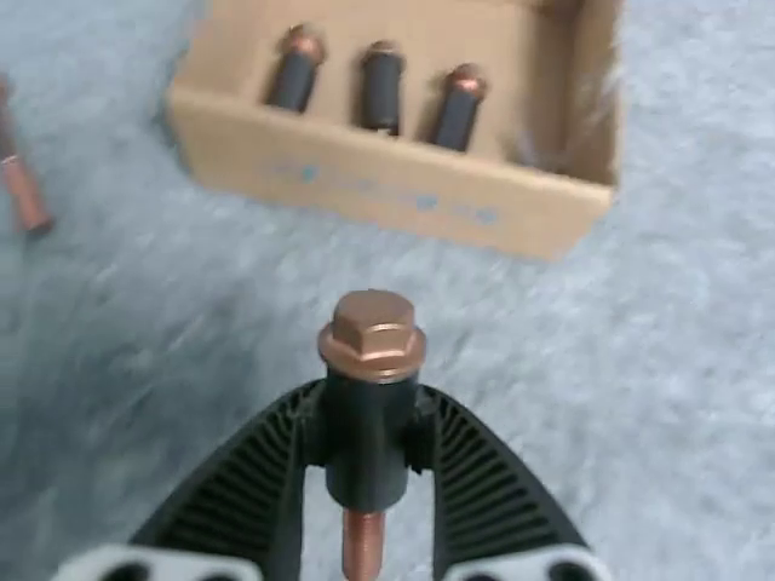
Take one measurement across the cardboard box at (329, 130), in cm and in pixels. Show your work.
Actual size: about 16.1 cm
Edges: (170, 130), (620, 130)
Size in pixels = 620 - 170 = 450 px
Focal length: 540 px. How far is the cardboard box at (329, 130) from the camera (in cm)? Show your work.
Distance = focal length * actual size / size in pixels = 540 * 16.1 / 450 = 19.3 cm
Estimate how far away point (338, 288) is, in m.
0.214
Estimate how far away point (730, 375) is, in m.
0.224
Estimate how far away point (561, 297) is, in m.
0.228
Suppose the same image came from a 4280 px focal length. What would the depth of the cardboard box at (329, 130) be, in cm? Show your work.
Distance = focal length * actual size / size in pixels = 4280 * 16.1 / 450 = 153.1 cm
